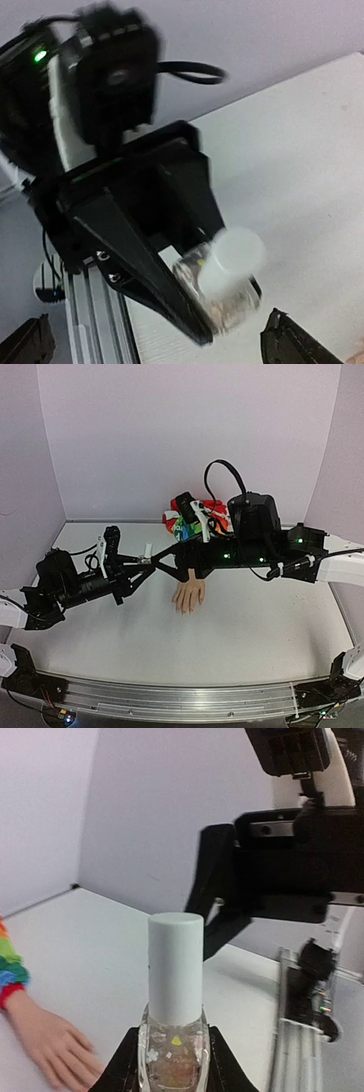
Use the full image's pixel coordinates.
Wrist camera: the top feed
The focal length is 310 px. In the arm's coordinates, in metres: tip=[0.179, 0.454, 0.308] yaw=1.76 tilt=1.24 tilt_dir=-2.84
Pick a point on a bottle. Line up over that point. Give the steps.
Bottle: pixel (223, 285)
Going straight down, the gripper lands at: (187, 347)
Offset right in the image ≈ 0.019 m
Offset up in the image ≈ 0.017 m
Image right, in the arm's axes = (cos(yaw), sin(yaw)) = (cos(1.76), sin(1.76)) = (-0.188, 0.982)
Image up, in the arm's axes = (-sin(yaw), cos(yaw)) = (-0.982, -0.188)
Move = offset right × image right + offset up × image up = 0.019 × (-0.188, 0.982) + 0.017 × (-0.982, -0.188) = (-0.020, 0.015) m
Goal = tip + move = (0.179, 0.454) + (-0.020, 0.015) = (0.159, 0.469) m
Distance to move = √((-0.020)² + 0.015²) = 0.025 m
Lined up to begin with (within 0.02 m)? 0.025 ≥ 0.02, so no
